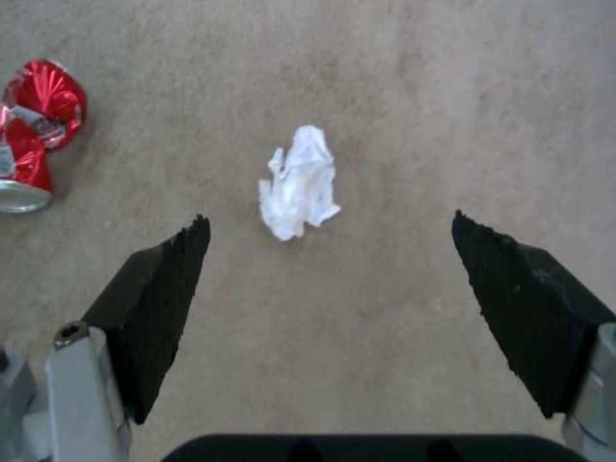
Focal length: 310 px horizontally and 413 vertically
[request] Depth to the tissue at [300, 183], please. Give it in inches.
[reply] 14.0
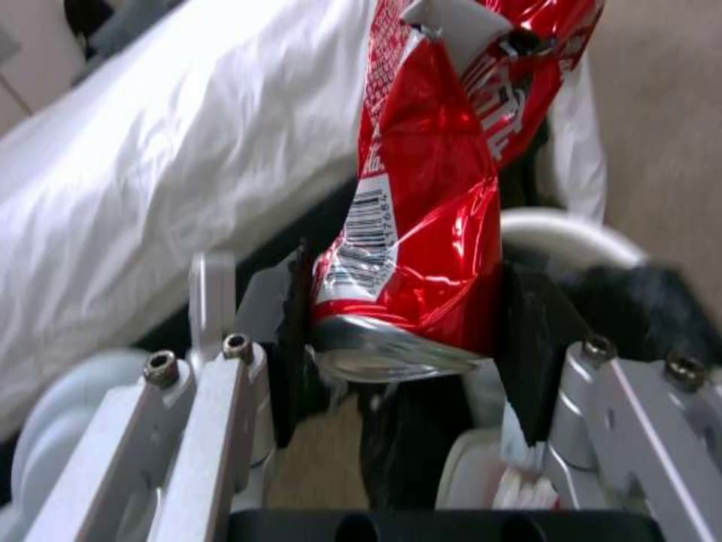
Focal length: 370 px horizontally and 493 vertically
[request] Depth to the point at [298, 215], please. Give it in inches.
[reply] 23.9
